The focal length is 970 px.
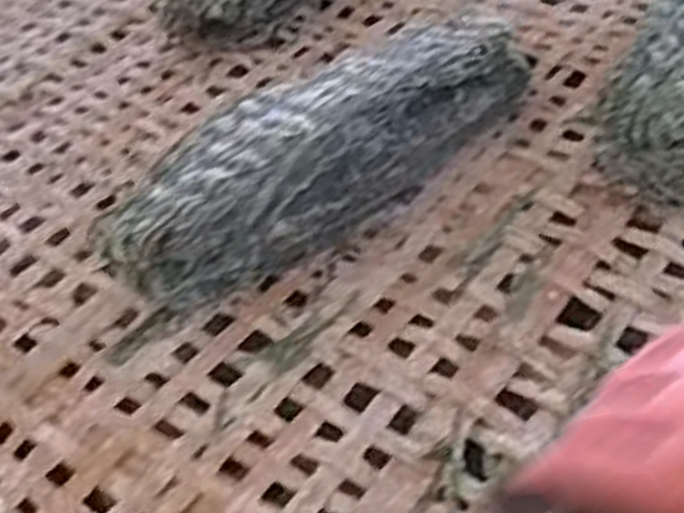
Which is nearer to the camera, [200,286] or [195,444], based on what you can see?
[195,444]

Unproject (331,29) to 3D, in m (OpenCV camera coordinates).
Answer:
(-0.006, -0.145, 0.618)

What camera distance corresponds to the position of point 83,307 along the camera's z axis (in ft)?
1.53

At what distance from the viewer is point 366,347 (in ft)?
1.39

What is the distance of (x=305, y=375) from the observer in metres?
0.42

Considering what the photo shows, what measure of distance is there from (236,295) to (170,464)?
9.3 cm

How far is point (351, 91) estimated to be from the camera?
466 millimetres

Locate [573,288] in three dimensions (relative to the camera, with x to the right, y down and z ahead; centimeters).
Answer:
(10.4, 1.5, 42.8)

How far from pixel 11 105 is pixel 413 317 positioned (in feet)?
1.03

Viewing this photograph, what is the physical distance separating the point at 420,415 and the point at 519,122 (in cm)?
19.7

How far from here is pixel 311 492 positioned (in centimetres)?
37.7

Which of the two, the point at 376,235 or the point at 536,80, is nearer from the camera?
the point at 376,235

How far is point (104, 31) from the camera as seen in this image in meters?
0.66

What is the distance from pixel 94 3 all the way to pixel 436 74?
1.036ft

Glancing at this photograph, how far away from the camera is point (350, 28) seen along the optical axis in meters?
0.61

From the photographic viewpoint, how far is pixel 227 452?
1.301 ft

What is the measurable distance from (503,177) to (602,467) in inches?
9.93

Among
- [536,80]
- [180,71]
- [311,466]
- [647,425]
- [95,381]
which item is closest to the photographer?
[647,425]

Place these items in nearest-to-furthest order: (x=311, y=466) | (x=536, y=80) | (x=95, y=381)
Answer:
1. (x=311, y=466)
2. (x=95, y=381)
3. (x=536, y=80)

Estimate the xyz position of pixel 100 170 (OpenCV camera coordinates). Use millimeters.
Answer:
(-129, -47, 543)

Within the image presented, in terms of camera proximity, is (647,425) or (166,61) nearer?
(647,425)

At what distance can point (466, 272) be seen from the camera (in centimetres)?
44.5

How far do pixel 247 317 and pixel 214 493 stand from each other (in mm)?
91
